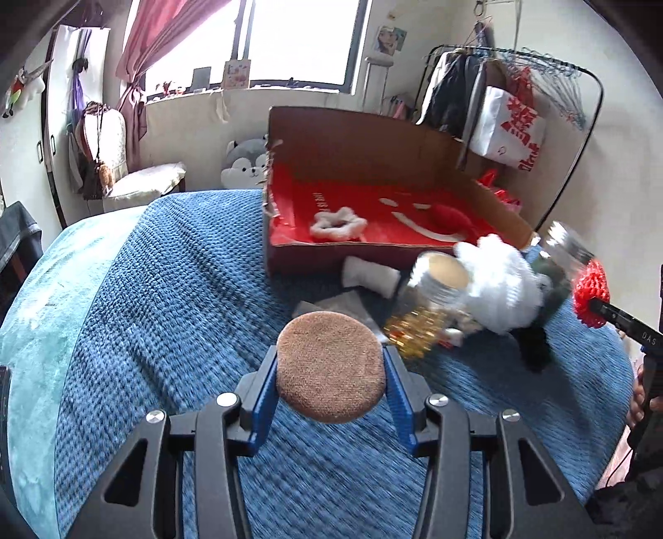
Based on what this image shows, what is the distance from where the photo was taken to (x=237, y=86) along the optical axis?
1.214m

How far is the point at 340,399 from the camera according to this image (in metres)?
0.095

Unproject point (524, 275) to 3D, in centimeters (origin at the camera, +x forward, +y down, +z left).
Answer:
(17.7, -1.1, -17.0)

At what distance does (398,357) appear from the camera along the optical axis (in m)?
0.107

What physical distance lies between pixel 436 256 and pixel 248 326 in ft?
0.487

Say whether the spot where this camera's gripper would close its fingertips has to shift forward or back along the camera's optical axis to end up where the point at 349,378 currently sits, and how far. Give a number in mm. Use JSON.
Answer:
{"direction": "back", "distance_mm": 29}

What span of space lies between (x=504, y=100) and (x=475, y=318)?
3.391ft

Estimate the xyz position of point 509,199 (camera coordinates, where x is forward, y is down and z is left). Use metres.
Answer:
(0.806, -0.362, -0.721)

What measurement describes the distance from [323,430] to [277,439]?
2.9cm

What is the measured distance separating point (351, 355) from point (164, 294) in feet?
0.602

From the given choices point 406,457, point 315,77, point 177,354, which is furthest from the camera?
point 315,77

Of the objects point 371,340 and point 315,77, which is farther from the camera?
point 315,77

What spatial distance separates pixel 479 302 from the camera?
0.184m

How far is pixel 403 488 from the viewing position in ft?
0.382

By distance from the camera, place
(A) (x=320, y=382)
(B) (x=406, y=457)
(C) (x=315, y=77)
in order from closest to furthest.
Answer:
(A) (x=320, y=382), (B) (x=406, y=457), (C) (x=315, y=77)

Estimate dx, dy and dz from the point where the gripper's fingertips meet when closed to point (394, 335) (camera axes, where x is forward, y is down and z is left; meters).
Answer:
(0.058, 0.001, -0.048)

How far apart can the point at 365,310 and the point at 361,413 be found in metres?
0.127

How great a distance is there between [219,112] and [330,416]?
72.72 inches

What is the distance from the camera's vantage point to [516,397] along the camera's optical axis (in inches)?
6.64

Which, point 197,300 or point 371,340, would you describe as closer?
point 371,340

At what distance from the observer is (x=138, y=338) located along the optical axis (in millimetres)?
161

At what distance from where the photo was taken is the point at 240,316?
0.195m

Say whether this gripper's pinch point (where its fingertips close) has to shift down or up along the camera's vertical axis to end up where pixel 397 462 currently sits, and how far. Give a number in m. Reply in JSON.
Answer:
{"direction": "down", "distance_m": 0.076}

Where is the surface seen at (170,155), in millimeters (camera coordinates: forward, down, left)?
(1358, -940, 1148)

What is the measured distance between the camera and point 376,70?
1.235 m

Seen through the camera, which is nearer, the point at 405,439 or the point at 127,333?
the point at 405,439

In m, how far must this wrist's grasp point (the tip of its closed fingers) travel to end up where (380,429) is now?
0.068
